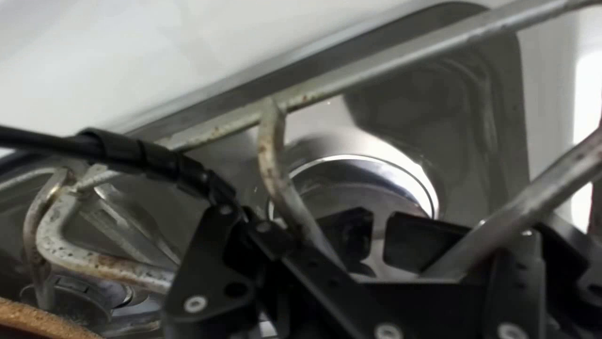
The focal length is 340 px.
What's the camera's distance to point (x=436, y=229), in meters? 0.120 meters
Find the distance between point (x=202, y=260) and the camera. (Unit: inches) 3.9 inches
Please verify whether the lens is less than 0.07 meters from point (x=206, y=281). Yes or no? no
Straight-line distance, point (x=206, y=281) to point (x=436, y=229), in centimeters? 7.8 centimeters
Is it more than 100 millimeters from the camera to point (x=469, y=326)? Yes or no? no
